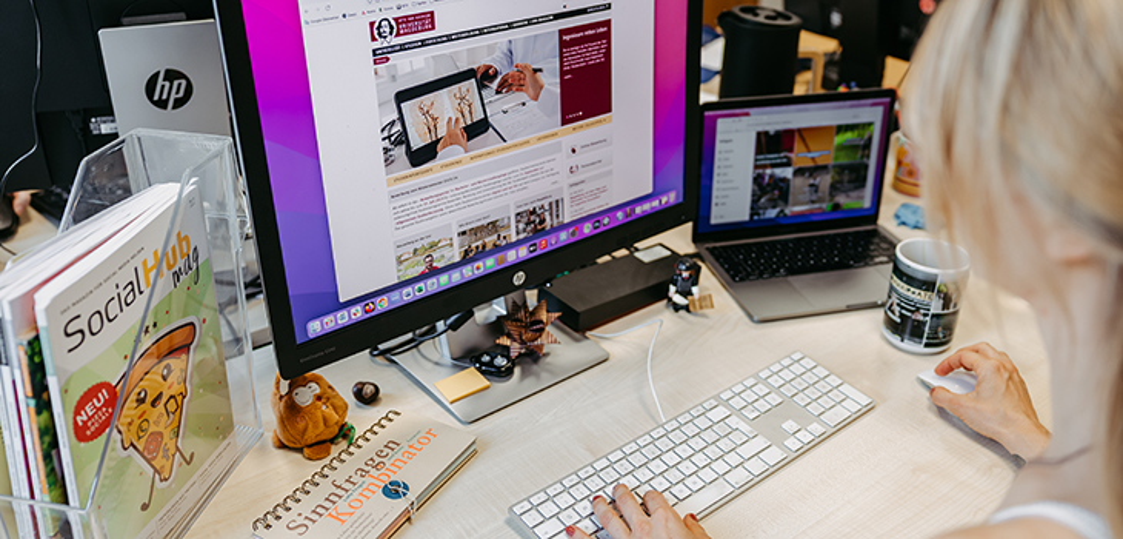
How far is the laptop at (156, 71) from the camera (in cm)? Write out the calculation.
Opposite edges: (105, 78), (224, 78)
True span ≈ 14.7 cm
Span in pixels = 224 − 105 = 119 px
Focal length ≈ 820 px
Distance from the camera = focal length × true span / span in pixels = 820 × 14.7 / 119 = 101.3 cm
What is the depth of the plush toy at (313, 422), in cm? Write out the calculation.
Opposite edges: (313, 372), (313, 460)
True span ≈ 8.9 cm
Span in pixels = 460 − 372 = 88 px
Distance from the camera = focal length × true span / span in pixels = 820 × 8.9 / 88 = 82.9 cm
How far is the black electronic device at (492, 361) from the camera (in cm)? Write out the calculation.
Opposite edges: (469, 361), (515, 361)
True span ≈ 5.3 cm
Span in pixels = 515 − 469 = 46 px
Distance from the camera = focal length × true span / span in pixels = 820 × 5.3 / 46 = 94.5 cm
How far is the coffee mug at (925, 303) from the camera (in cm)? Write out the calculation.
Opposite edges: (937, 239), (915, 354)
True span ≈ 14.0 cm
Span in pixels = √((937 − 915)² + (354 − 239)²) = 117 px
Distance from the camera = focal length × true span / span in pixels = 820 × 14.0 / 117 = 98.1 cm
